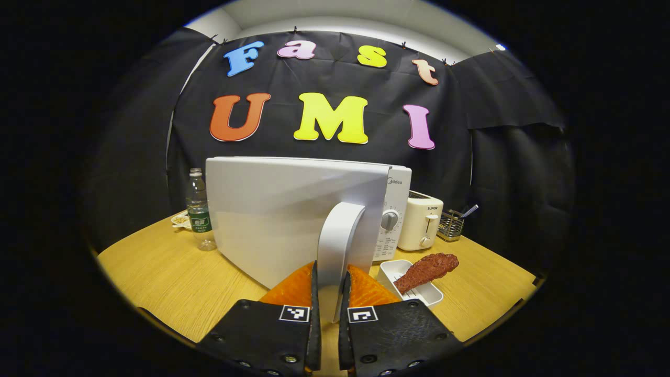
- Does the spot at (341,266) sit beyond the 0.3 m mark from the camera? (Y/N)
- N
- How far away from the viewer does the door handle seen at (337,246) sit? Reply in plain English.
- The door handle seen at (337,246) has a depth from the camera of 0.101 m.
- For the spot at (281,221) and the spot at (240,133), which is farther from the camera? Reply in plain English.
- Out of the spot at (281,221) and the spot at (240,133), the one further from the camera is the spot at (240,133).
